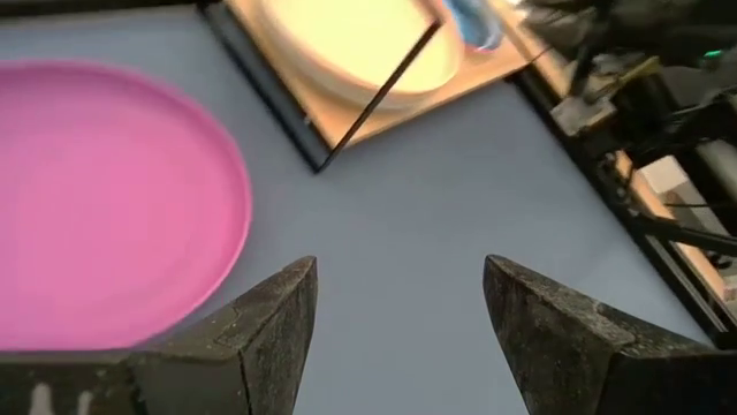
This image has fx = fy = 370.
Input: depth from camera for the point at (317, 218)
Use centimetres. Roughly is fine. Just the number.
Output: 33
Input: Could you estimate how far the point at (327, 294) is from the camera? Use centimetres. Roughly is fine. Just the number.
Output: 30
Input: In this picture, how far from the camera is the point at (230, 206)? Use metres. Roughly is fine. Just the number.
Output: 0.28
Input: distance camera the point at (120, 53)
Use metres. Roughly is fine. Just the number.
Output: 0.30
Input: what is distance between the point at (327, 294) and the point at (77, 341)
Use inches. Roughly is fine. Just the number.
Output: 6
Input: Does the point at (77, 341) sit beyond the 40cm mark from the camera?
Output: no
